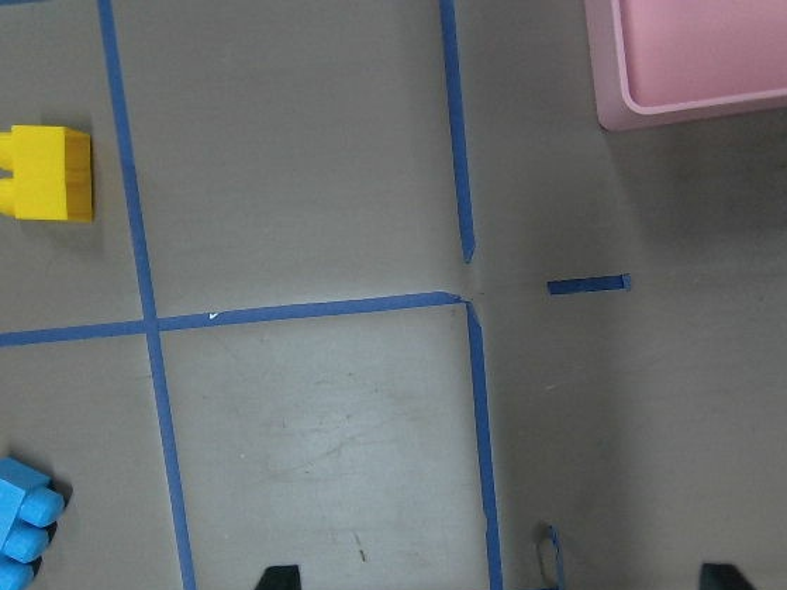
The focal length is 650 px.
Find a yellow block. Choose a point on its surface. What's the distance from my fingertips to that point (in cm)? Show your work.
Where the fingertips would meet: at (504, 574), depth ≈ 16.0 cm
Yellow block: at (49, 171), depth ≈ 44.3 cm
Ahead = object depth - fingertip depth = 44.3 - 16.0 = 28.3 cm
Right of the fingertips ≈ -28.8 cm
Down from the fingertips ≈ -17.3 cm
Straight-line distance = sqrt(ahead^2 + right^2 + down^2) = sqrt(28.3^2 + (-28.8)^2 + (-17.3)^2) = 43.9 cm
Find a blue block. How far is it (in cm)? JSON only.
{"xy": [21, 527], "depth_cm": 48.2}
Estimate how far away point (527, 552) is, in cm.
50.7
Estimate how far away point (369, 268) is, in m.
0.480
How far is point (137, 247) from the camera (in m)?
0.480
